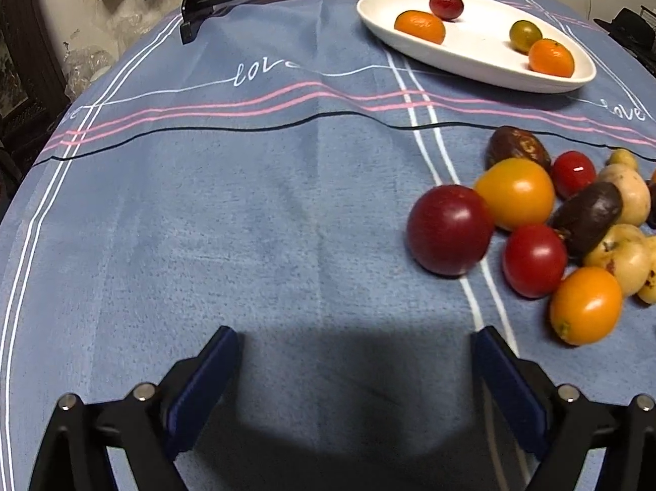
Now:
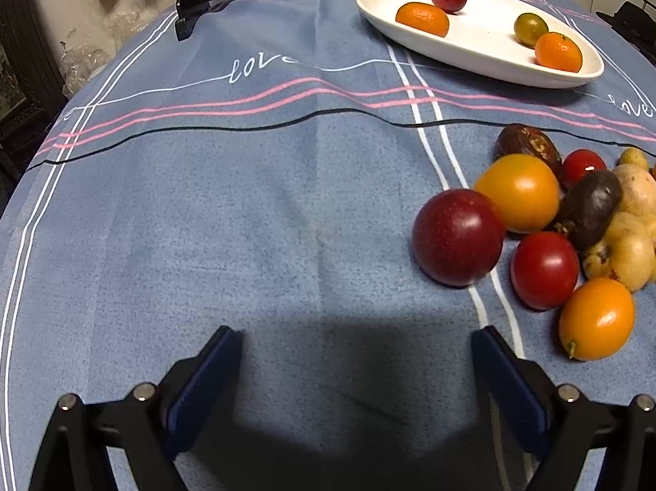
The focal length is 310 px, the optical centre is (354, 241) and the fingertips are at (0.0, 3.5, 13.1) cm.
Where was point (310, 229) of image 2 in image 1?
[311, 223]
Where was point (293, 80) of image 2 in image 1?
[295, 84]
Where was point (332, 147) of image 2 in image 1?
[332, 147]
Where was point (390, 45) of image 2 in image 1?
[388, 51]
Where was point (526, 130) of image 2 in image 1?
[516, 132]
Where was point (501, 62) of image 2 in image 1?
[495, 68]
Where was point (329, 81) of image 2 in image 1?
[329, 85]
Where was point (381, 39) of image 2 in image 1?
[380, 45]
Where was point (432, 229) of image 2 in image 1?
[424, 221]
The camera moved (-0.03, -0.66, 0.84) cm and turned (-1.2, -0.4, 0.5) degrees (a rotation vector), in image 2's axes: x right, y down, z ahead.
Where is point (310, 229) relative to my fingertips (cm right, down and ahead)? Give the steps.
In image 1: (311, 223)
Lens distortion: too large to triangulate
Depth ≈ 14.0 cm
Right of the camera = (x - centre x) × depth / focal length = (310 - 354) × 14.0 / 310 = -2.0 cm
Down from the camera = (y - centre y) × depth / focal length = (229 - 241) × 14.0 / 310 = -0.5 cm
Offset = (right, down, depth) - fingertips = (-2.0, -0.5, 14.0) - (0.0, 3.5, 13.1) = (-2.0, -4.0, 0.9) cm
Would the fingertips close on that exact spot? no
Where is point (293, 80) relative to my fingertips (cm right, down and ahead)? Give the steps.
In image 1: (295, 84)
Lens distortion: too large to triangulate
Depth ≈ 19.1 cm
Right of the camera ≈ -4.2 cm
Down from the camera ≈ -11.1 cm
Offset = (right, down, depth) - fingertips = (-4.2, -11.1, 19.1) - (0.0, 3.5, 13.1) = (-4.2, -14.6, 6.0) cm
Would the fingertips close on that exact spot? no
